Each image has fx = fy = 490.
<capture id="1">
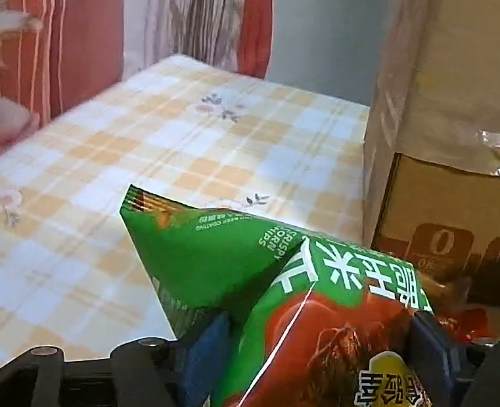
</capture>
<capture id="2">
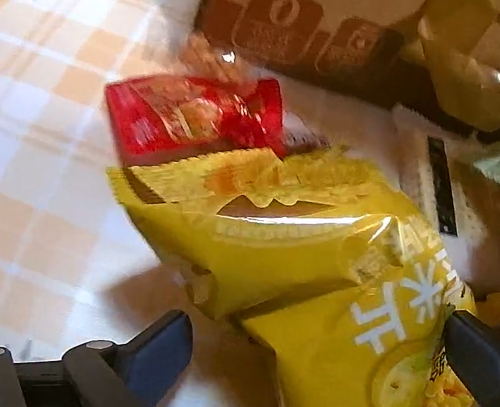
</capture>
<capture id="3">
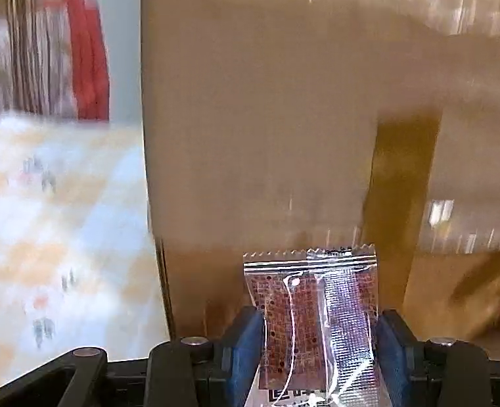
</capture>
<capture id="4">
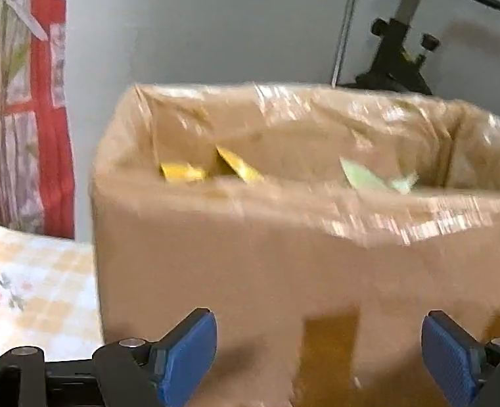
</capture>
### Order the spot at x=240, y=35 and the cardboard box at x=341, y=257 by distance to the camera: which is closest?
the cardboard box at x=341, y=257

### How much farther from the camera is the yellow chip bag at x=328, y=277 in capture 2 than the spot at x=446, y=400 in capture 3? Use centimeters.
4.9 centimetres

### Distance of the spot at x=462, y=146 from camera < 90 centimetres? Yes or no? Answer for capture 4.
yes

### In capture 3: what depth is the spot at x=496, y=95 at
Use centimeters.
about 19.3 centimetres

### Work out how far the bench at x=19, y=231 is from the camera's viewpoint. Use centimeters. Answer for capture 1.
about 30.6 centimetres

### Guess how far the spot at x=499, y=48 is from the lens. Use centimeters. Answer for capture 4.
about 131.4 centimetres

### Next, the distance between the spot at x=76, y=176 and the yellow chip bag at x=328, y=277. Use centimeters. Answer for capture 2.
about 11.9 centimetres

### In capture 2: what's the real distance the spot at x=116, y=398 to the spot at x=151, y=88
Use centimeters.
about 16.4 centimetres

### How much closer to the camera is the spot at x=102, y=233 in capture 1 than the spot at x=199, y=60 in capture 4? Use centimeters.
102.6 centimetres

